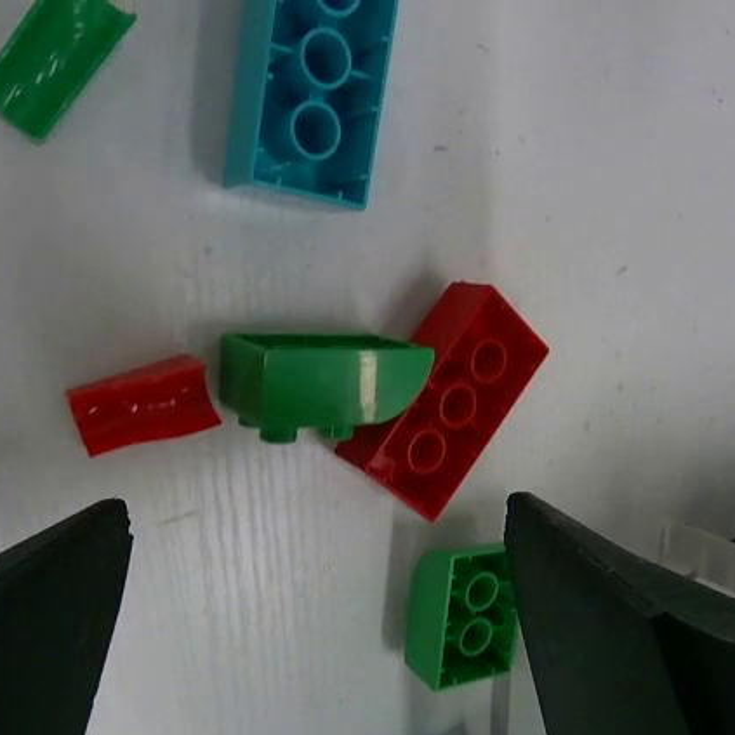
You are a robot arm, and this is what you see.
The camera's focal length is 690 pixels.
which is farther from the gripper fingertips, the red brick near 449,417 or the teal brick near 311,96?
the teal brick
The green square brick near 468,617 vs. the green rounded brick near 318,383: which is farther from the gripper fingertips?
the green square brick
